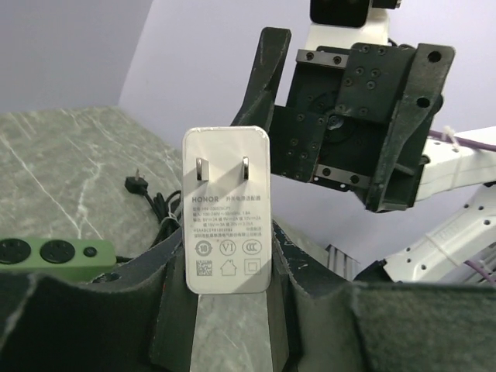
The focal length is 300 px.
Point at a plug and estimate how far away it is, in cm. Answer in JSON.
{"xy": [135, 184], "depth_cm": 56.0}
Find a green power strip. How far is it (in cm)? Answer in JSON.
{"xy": [73, 260], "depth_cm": 35.9}
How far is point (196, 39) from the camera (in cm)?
73.9
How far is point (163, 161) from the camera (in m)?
0.720
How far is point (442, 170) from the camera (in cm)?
32.1
